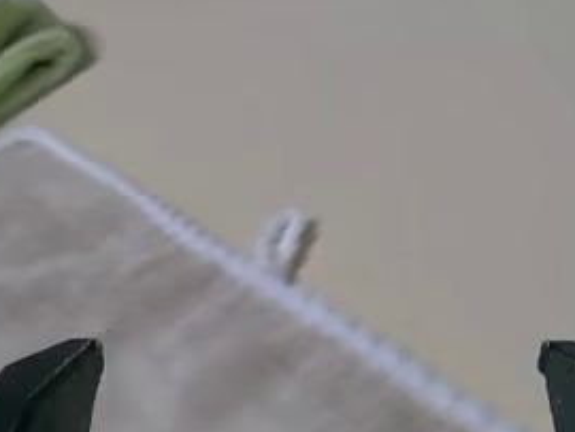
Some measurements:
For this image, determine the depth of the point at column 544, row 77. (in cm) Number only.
31.9
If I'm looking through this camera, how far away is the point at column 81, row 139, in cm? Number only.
44.4
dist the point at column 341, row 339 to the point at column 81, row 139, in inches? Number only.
9.6
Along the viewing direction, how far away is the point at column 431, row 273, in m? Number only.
0.258
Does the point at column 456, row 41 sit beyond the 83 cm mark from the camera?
Nope.
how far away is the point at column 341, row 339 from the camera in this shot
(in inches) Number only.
9.8
